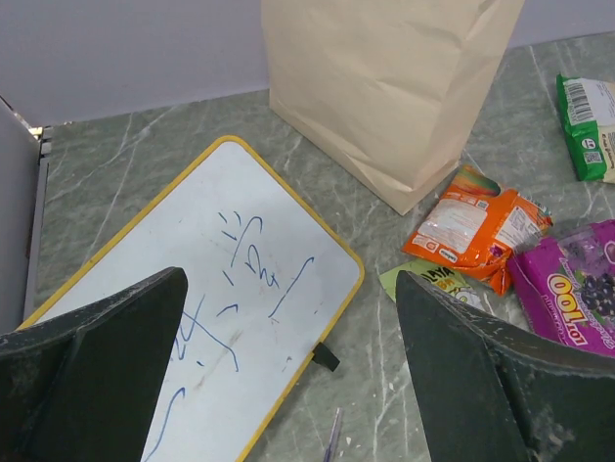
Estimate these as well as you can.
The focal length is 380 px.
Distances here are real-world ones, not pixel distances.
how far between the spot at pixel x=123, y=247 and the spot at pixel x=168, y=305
About 8.4 in apart.
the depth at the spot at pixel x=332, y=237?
Looks like 16.1 in.
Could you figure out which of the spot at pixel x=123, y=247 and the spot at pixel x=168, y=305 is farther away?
It's the spot at pixel x=123, y=247.
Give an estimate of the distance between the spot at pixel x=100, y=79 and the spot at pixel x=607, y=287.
My estimate is 26.3 in.
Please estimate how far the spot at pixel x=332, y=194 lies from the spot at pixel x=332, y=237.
Estimated: 4.2 in.
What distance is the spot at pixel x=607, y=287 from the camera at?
The spot at pixel x=607, y=287 sits about 15.3 in away.
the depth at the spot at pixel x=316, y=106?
17.3 in from the camera.
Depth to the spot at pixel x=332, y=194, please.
It's roughly 19.7 in from the lens.
